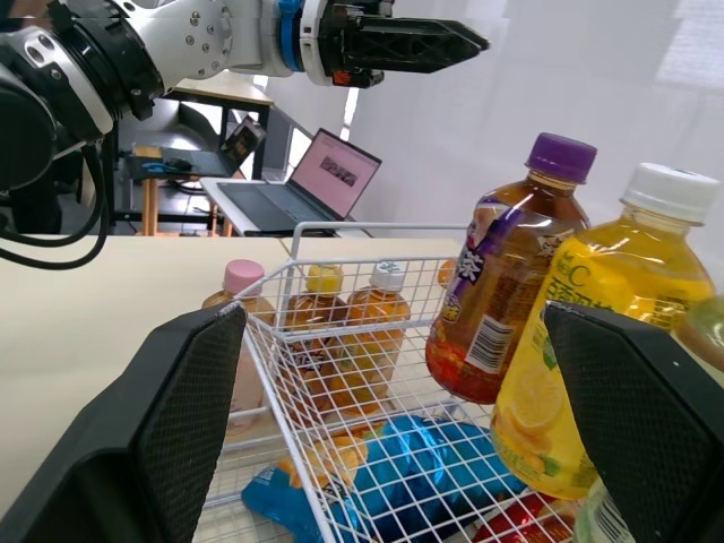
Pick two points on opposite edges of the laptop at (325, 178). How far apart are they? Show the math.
True size ≈ 37.8 cm
Edges: (249, 218), (370, 155)
Apparent size = √((370 − 249)² + (218 − 155)²) = 136 px
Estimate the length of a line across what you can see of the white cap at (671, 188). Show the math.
True size ≈ 1.8 cm
Edges: (664, 215), (677, 170)
Apparent size = √((677 − 664)² + (215 − 170)²) = 47 px
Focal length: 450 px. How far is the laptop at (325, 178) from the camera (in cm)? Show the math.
Depth = focal length × true size ÷ apparent size = 450 × 37.8 ÷ 136 = 125.1 cm
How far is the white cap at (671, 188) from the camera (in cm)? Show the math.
Depth = focal length × true size ÷ apparent size = 450 × 1.8 ÷ 47 = 17.2 cm
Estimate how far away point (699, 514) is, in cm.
6.0
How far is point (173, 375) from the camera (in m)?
0.07
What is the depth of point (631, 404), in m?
0.07
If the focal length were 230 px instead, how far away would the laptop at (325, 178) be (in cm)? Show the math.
Depth = focal length × true size ÷ apparent size = 230 × 37.8 ÷ 136 = 63.9 cm
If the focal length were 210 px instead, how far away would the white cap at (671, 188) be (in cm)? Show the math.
Depth = focal length × true size ÷ apparent size = 210 × 1.8 ÷ 47 = 8.0 cm
